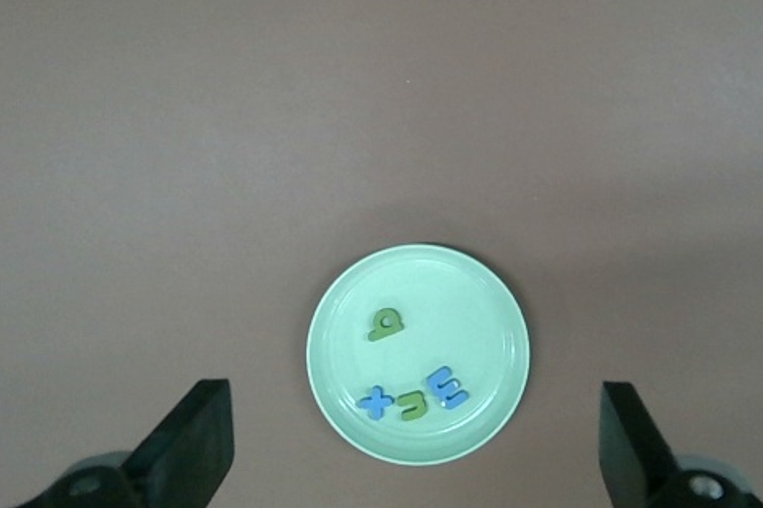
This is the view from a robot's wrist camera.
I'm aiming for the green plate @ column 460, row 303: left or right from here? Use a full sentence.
To line up with the green plate @ column 460, row 303, the gripper must shift right.

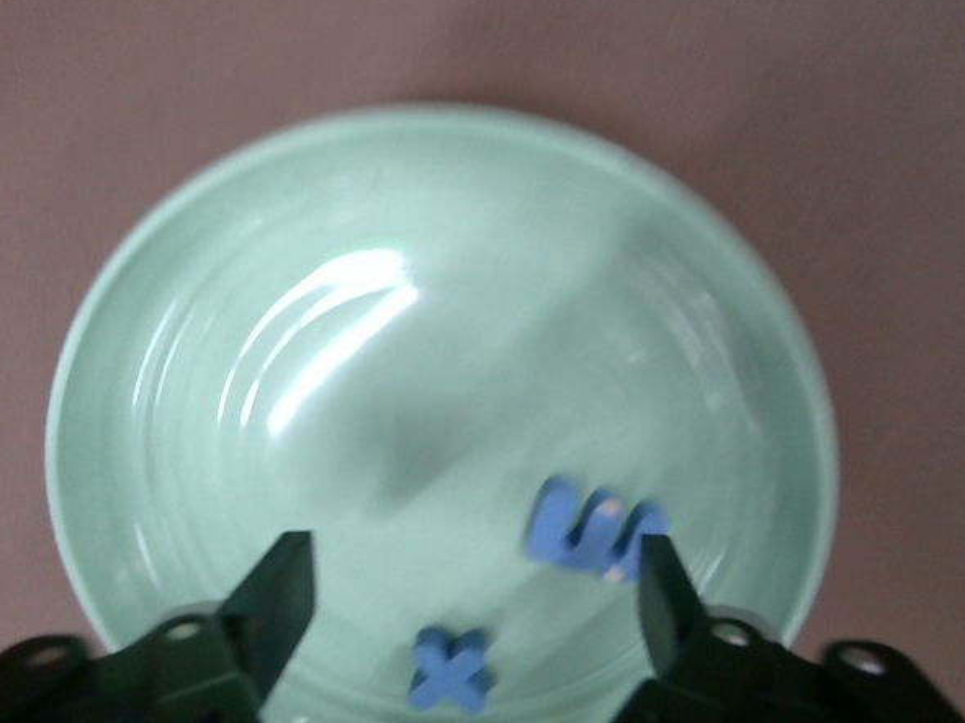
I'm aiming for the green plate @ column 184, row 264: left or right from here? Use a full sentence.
To line up with the green plate @ column 184, row 264, the gripper must shift left.

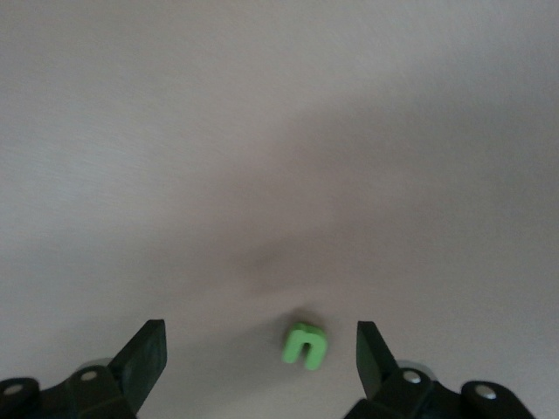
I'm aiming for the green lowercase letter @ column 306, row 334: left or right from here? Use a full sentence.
To line up with the green lowercase letter @ column 306, row 334, the gripper must shift right.

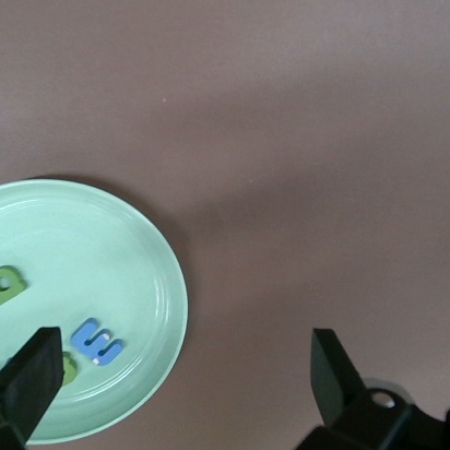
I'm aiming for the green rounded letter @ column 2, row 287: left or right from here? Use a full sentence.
To line up with the green rounded letter @ column 2, row 287, the gripper must shift left.

